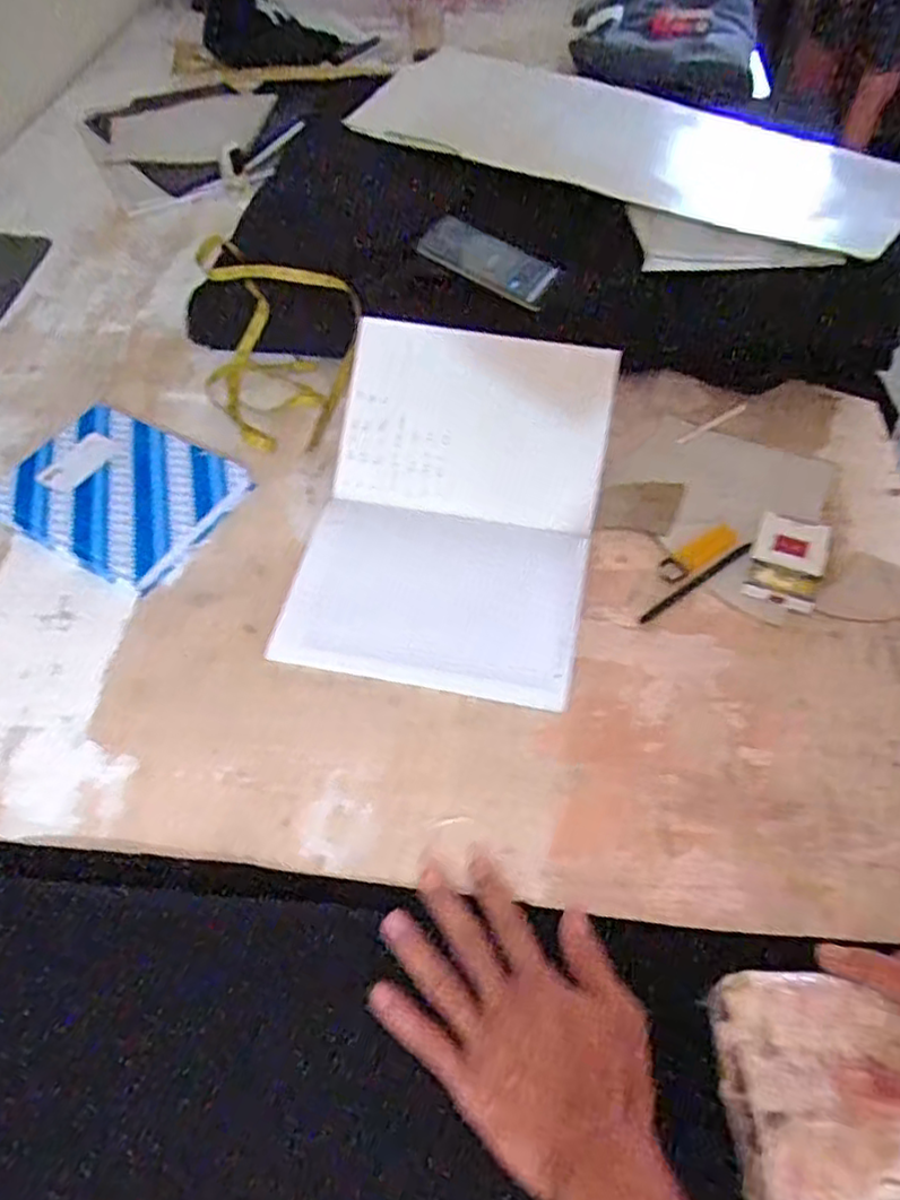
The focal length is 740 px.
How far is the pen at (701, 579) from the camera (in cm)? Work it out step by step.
Edge pixels: (639, 622), (749, 543)
Actual size parallel to the image plane ~ 12.0 cm
Size in pixels = sqrt((749 - 639)**2 + (622 - 543)**2) = 135 px
Depth = focal length * actual size / size in pixels = 740 * 12.0 / 135 = 65.8 cm
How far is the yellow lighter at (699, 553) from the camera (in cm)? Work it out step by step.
Edge pixels: (663, 577), (733, 529)
Actual size parallel to the image plane ~ 7.7 cm
Size in pixels = sqrt((733 - 663)**2 + (577 - 529)**2) = 85 px
Depth = focal length * actual size / size in pixels = 740 * 7.7 / 85 = 67.0 cm
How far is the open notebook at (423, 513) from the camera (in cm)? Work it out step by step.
Edge pixels: (473, 332), (415, 687)
Actual size parallel to the image plane ~ 31.8 cm
Size in pixels = sqrt((473 - 415)**2 + (687 - 332)**2) = 360 px
Depth = focal length * actual size / size in pixels = 740 * 31.8 / 360 = 65.4 cm
